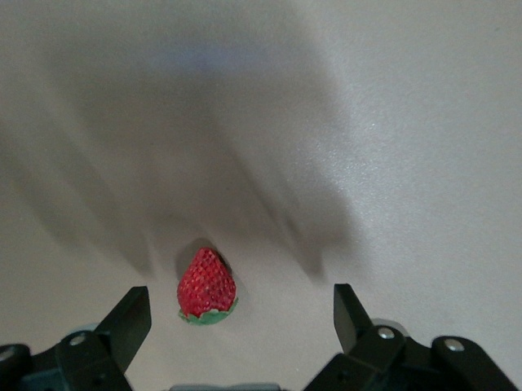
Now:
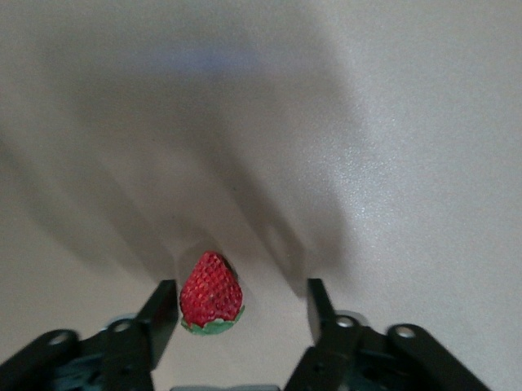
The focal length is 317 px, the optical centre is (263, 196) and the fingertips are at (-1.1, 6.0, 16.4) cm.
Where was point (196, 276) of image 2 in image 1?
[192, 270]
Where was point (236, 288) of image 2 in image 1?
[230, 281]
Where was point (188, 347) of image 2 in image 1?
[185, 337]
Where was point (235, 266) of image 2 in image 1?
[229, 261]
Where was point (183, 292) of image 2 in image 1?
[181, 285]
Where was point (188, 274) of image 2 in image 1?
[185, 269]
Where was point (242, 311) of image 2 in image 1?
[235, 302]
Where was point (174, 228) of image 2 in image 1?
[172, 226]
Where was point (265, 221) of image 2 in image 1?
[258, 218]
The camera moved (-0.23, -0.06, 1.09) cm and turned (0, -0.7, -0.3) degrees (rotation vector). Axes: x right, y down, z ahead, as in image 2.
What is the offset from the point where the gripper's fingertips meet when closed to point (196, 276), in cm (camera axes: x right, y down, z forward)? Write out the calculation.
In image 1: (192, 270)
Lens distortion: small
Corrected for the turn = (192, 270) rotated by (0, 0.7, 0.3) degrees = (196, 269)
Parallax in y = 269 - 276 = -7 px, too small to triangulate
Depth ≈ 14.5 cm
Right of the camera = (x - centre x) * depth / focal length = (196 - 263) * 14.5 / 317 = -3.1 cm
Down from the camera = (y - centre y) * depth / focal length = (276 - 196) * 14.5 / 317 = 3.7 cm
Offset = (right, down, depth) - fingertips = (-3.1, 3.7, 14.5) - (-1.1, 6.0, 16.4) = (-2.0, -2.3, -1.9) cm
Between the fingers? no
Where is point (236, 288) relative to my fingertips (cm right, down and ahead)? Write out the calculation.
In image 1: (230, 281)
Lens distortion: small
Corrected for the turn = (230, 281) rotated by (0, 0.7, 0.3) degrees = (233, 281)
Parallax in y = 281 - 288 = -7 px, too small to triangulate
Depth ≈ 14.8 cm
Right of the camera = (x - centre x) * depth / focal length = (236 - 263) * 14.8 / 317 = -1.3 cm
Down from the camera = (y - centre y) * depth / focal length = (288 - 196) * 14.8 / 317 = 4.3 cm
Offset = (right, down, depth) - fingertips = (-1.3, 4.3, 14.8) - (-1.1, 6.0, 16.4) = (-0.2, -1.7, -1.6) cm
Between the fingers? no
